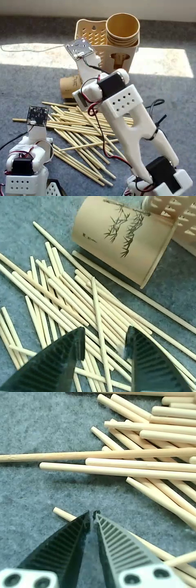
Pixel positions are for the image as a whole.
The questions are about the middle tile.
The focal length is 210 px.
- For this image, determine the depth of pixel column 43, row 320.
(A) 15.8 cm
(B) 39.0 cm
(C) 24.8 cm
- C
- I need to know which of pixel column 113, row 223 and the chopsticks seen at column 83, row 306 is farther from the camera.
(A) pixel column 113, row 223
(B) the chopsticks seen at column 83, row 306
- B
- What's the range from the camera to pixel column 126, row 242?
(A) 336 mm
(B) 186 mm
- B
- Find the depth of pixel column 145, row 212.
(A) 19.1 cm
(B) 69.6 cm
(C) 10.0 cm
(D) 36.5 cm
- A
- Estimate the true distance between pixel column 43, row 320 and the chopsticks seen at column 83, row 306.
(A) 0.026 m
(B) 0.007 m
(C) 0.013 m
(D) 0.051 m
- D
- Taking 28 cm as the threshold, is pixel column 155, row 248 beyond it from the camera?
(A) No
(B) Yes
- A
